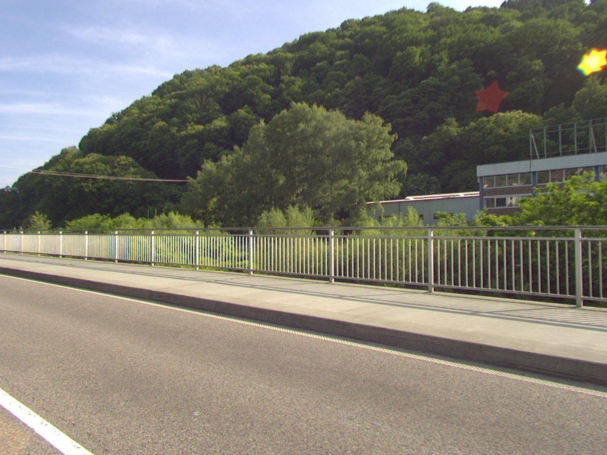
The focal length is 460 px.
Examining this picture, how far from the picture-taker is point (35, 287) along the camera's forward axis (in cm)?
1157

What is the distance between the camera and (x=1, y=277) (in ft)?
47.2

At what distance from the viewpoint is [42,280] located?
12.8m

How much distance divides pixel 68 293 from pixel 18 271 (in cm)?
511

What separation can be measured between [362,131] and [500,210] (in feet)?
102

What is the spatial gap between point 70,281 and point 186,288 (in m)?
4.10

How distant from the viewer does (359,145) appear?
76055 millimetres

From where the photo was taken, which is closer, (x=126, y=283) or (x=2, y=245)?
(x=126, y=283)

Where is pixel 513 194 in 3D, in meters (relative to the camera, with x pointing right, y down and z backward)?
(24.52, -3.81, -53.78)

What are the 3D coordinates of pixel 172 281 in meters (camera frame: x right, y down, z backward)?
(-3.12, 1.26, -10.87)

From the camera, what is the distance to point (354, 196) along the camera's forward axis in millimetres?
78488

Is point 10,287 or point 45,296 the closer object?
point 45,296

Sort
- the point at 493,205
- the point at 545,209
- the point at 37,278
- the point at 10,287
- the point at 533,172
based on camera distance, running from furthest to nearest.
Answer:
1. the point at 493,205
2. the point at 533,172
3. the point at 545,209
4. the point at 37,278
5. the point at 10,287

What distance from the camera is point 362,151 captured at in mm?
78262

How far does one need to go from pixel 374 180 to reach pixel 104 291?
70096mm

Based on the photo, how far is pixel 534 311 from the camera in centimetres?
2860

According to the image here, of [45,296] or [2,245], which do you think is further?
[2,245]

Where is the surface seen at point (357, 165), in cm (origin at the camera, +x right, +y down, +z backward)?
(936, -1039, -7899)

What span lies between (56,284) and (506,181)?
52497 millimetres

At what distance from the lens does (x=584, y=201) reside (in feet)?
105

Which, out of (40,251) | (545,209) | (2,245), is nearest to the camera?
(40,251)

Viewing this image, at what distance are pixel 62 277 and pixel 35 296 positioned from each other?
241 centimetres

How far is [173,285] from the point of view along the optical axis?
10.1 m
